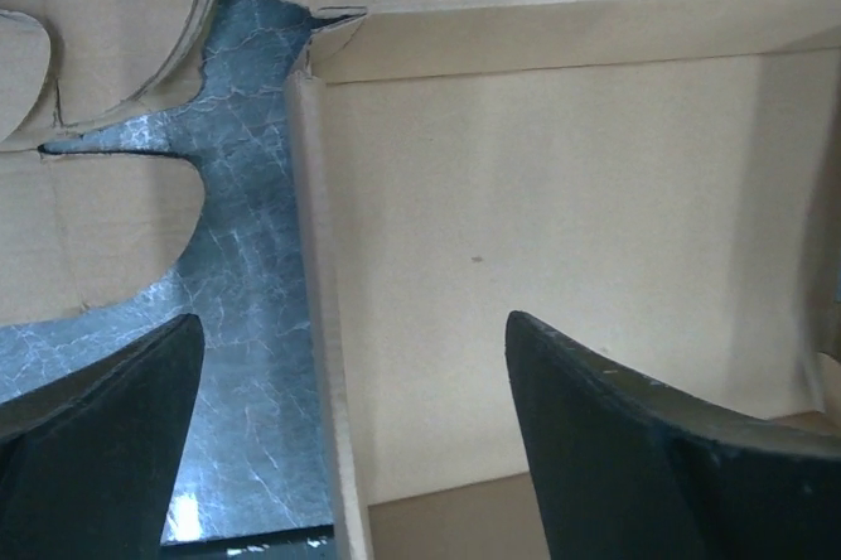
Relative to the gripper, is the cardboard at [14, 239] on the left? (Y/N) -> Y
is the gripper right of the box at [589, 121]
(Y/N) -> N
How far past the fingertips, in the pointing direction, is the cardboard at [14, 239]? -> 0.043 m
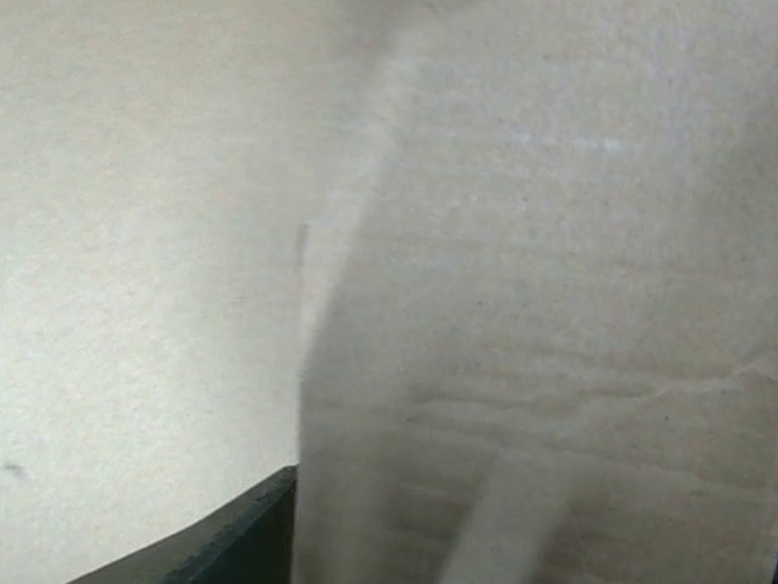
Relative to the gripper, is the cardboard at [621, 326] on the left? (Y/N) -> N
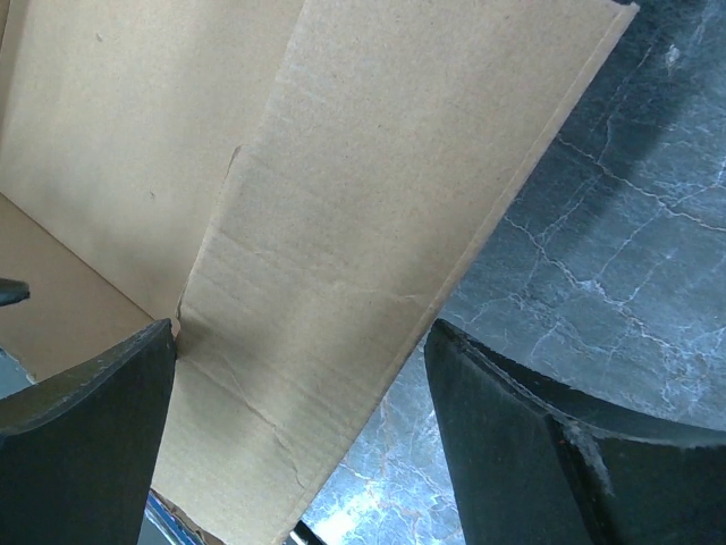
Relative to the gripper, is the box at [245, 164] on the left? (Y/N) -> Y
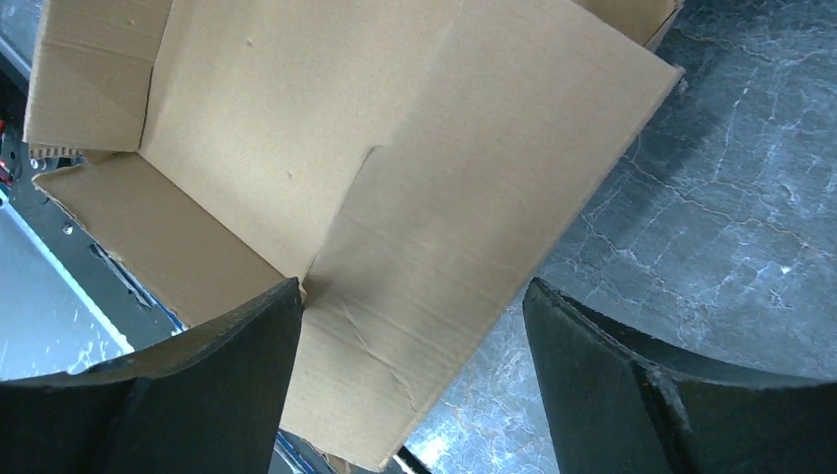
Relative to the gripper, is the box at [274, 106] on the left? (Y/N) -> Y
